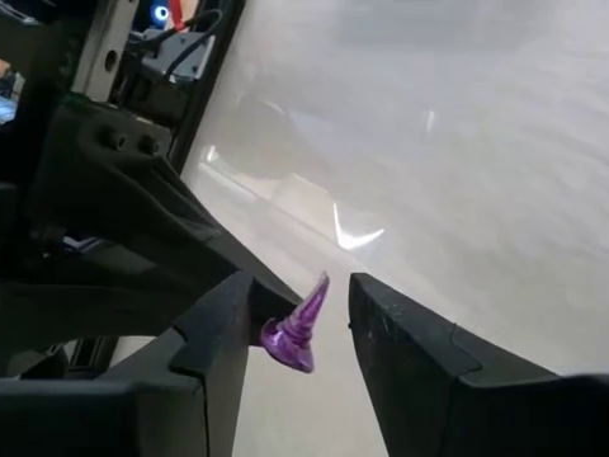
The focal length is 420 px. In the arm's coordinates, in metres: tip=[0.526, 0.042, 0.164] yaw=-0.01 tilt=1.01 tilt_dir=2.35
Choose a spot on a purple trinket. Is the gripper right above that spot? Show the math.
Purple trinket: at (297, 333)
Where the gripper would land: (522, 320)
Offset right in the picture ≈ -0.004 m
Offset up in the picture ≈ -0.009 m
Picture right, in the arm's axes = (cos(yaw), sin(yaw)) = (cos(-0.01), sin(-0.01)) = (1.000, -0.010)
Picture up, in the arm's axes = (-sin(yaw), cos(yaw)) = (0.010, 1.000)
Move = offset right × picture right + offset up × picture up = -0.004 × (1.000, -0.010) + (-0.009) × (0.010, 1.000) = (-0.004, -0.009) m
Goal = tip + move = (0.526, 0.042) + (-0.004, -0.009) = (0.522, 0.033) m
Distance to move = √((-0.004)² + (-0.009)²) = 0.010 m
Lined up (within 0.02 m)? 0.010 < 0.02, so yes
